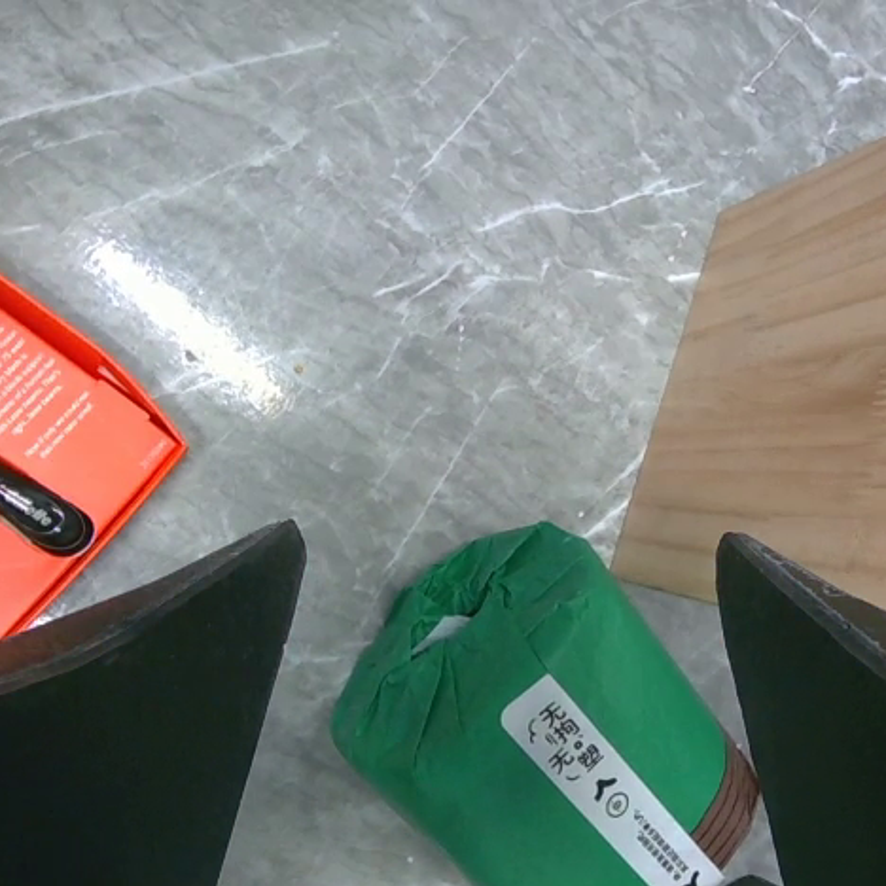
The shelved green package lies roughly 9 cm from the fingertips.
